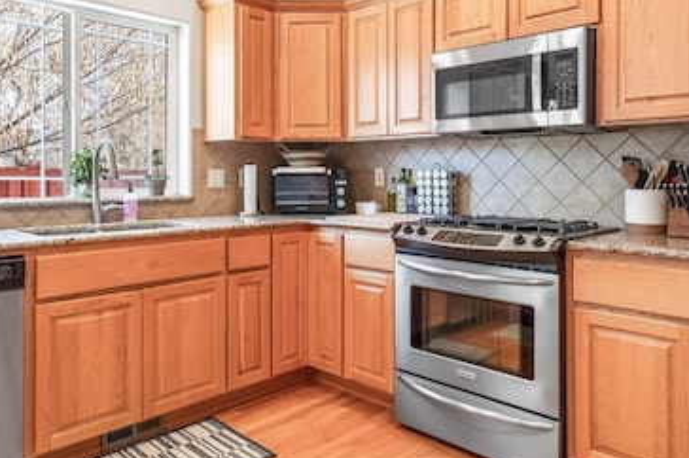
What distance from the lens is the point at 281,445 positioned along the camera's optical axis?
263 cm

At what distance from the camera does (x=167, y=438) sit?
2688 millimetres

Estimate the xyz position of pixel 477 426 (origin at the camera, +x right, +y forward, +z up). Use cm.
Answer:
(55, 251, -81)

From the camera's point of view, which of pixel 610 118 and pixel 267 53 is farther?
pixel 267 53

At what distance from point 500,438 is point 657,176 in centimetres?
126

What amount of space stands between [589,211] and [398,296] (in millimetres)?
1011

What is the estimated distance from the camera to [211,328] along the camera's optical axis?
9.32 feet

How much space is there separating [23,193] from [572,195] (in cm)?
277

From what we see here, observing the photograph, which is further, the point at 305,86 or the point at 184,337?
the point at 305,86

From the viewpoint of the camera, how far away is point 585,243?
222cm

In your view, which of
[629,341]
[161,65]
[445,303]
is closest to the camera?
[629,341]

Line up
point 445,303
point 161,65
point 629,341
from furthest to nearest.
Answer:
point 161,65 → point 445,303 → point 629,341

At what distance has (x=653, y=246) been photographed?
82.1 inches

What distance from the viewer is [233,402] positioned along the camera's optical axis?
3.05 m

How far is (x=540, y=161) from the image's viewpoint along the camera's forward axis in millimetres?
2976

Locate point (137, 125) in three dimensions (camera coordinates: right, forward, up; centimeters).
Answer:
(-122, 332, 61)

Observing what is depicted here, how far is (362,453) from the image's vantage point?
2.58m

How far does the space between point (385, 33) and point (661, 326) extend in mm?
2048

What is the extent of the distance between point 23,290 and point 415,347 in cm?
168

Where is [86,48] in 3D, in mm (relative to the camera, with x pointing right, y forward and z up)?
(-1425, 3052, 999)

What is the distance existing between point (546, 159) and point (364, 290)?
3.74 ft

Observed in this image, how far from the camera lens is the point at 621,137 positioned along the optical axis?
2697 millimetres

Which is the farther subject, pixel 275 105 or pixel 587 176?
pixel 275 105
